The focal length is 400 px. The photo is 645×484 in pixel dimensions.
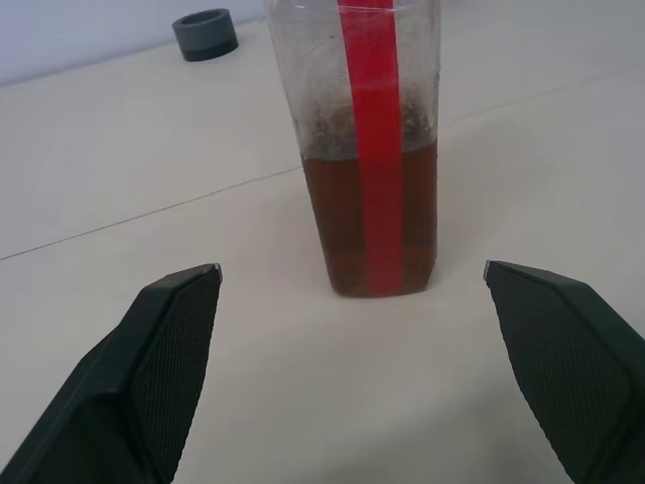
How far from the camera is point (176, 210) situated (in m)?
0.23

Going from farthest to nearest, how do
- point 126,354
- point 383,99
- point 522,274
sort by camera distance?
point 383,99, point 522,274, point 126,354

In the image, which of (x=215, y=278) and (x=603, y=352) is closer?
(x=603, y=352)

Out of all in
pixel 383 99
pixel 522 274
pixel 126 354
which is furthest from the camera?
pixel 383 99

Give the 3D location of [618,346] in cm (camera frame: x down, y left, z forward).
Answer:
(1.6, -4.6, 6.1)

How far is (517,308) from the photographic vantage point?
0.09 metres

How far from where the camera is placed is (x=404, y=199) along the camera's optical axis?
0.14 meters

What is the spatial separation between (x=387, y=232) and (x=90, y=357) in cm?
10.4

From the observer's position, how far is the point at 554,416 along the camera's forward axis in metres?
0.07

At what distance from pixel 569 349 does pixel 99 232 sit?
0.23 m

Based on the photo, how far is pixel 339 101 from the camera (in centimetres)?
12.1

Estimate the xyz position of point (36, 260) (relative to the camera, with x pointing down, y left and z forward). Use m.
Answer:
(0.009, 0.157, 0.215)

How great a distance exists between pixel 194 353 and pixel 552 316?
0.07 metres

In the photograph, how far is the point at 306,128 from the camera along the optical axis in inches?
5.13

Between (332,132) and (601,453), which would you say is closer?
(601,453)

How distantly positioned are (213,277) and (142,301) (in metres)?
0.02

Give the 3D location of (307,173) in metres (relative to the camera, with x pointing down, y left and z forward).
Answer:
(-0.025, 0.005, 0.140)

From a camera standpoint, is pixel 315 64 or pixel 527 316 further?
pixel 315 64

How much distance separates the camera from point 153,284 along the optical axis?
0.08 m

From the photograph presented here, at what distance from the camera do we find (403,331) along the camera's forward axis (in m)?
0.14

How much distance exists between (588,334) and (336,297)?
103mm

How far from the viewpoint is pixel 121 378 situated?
0.06 meters
